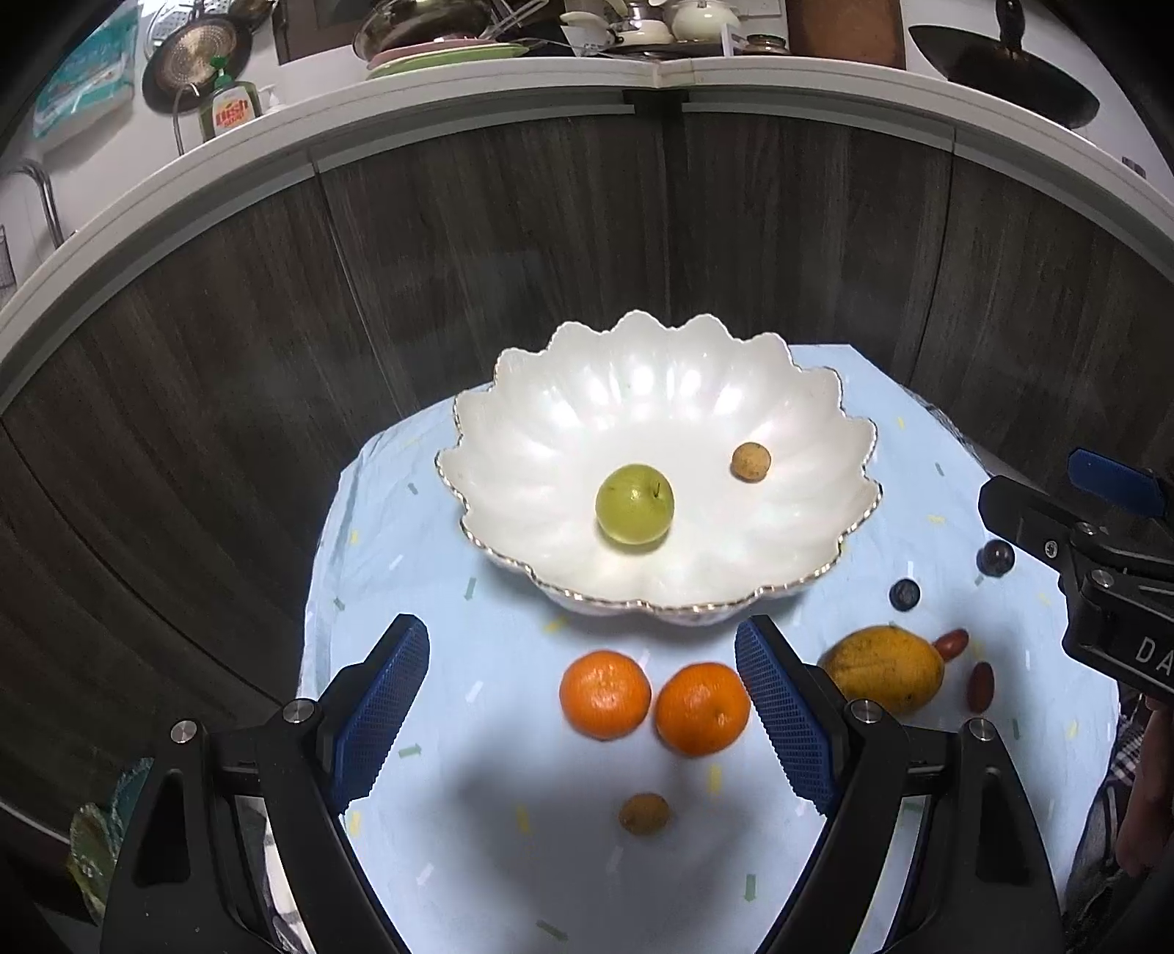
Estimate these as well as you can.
**A card covers exactly one half of the image, left or right. Which half must it be if the yellow mango is hidden?**
Right

**Does reaching the yellow mango with the camera take a longer move than reaching the small brown fruit at (751, 462)?**
No

**If this image were rotated a full 360 degrees, on which side of the yellow mango would the green apple be, left or right?**
Left

**Which way should I slide the picture under the crop box to centre the white scalloped bowl at (807, 440), right or left?**
Left

